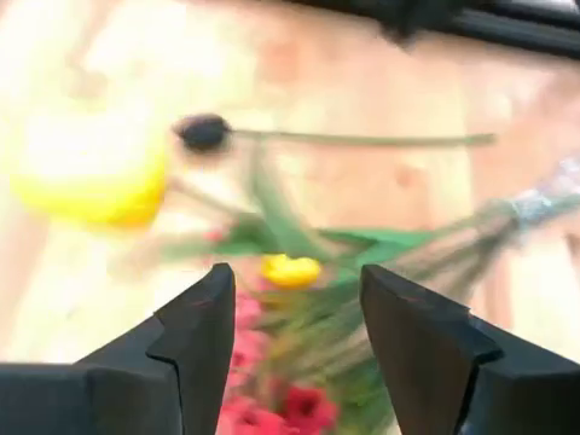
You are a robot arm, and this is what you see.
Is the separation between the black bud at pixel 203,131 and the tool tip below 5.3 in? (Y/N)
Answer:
N
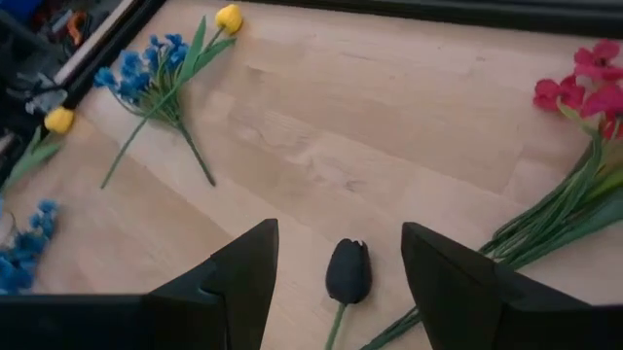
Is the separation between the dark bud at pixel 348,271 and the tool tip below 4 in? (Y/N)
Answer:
N
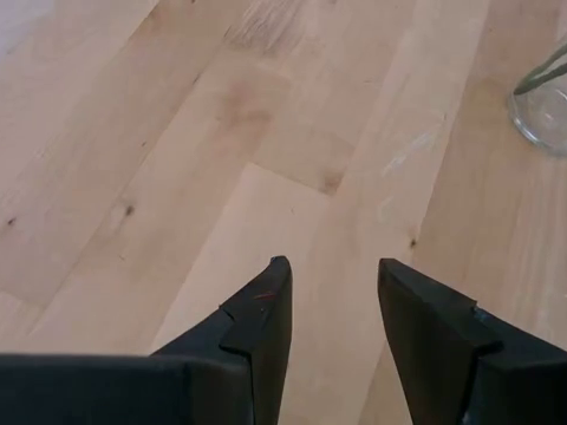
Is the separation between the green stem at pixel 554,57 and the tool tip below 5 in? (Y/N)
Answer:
N
